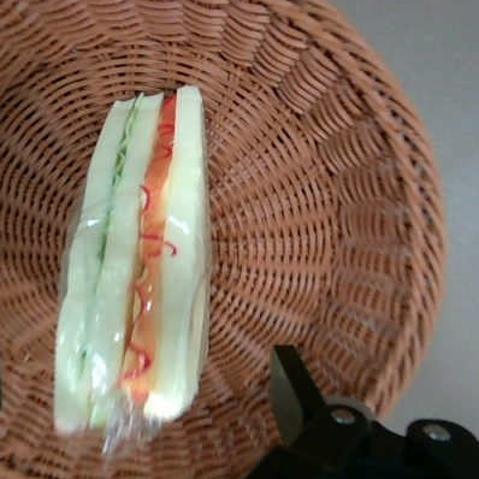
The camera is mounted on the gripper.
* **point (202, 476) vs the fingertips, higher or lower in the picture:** lower
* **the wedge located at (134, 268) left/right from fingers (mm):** left: 11
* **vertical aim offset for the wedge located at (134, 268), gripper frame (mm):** up: 24
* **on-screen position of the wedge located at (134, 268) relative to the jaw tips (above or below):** above
